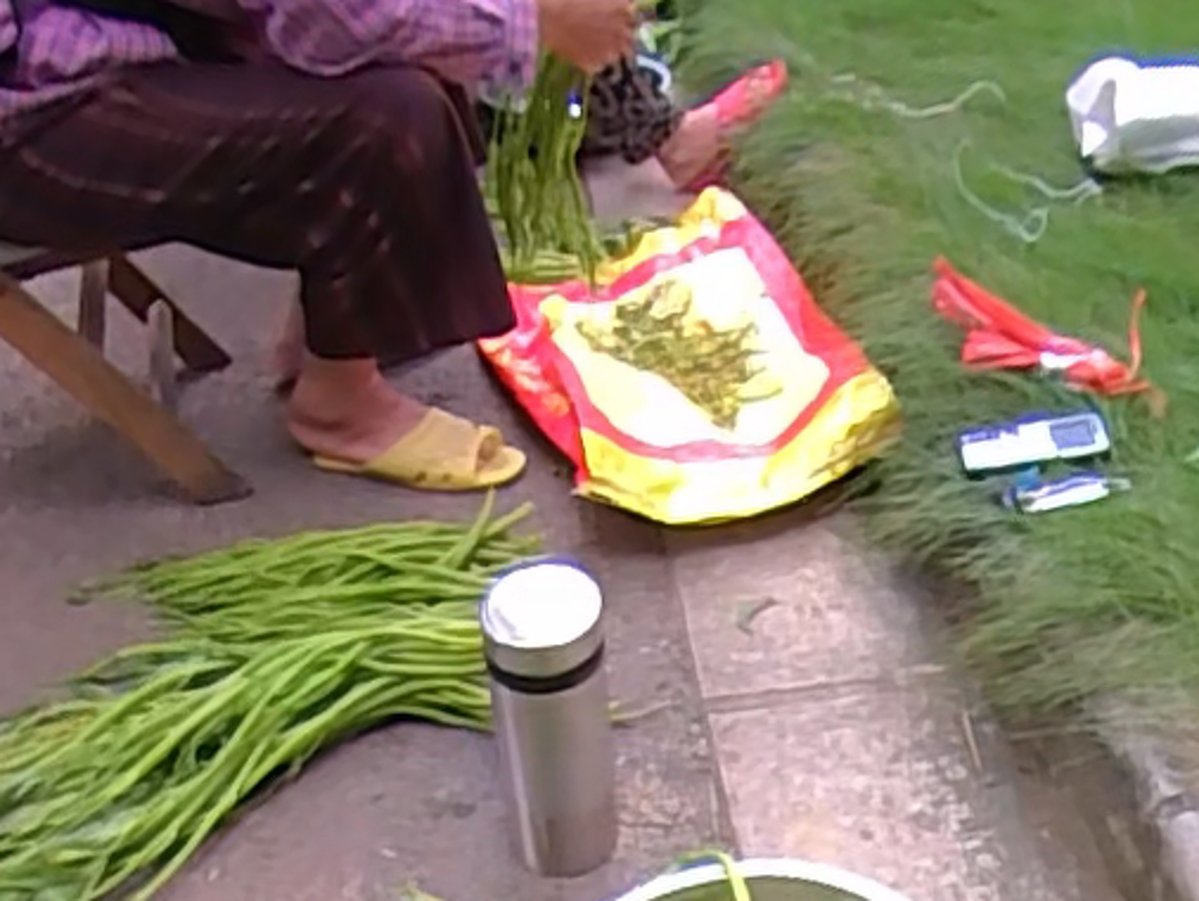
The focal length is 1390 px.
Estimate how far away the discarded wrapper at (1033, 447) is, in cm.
123.0
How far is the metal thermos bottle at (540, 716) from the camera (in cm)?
100.0
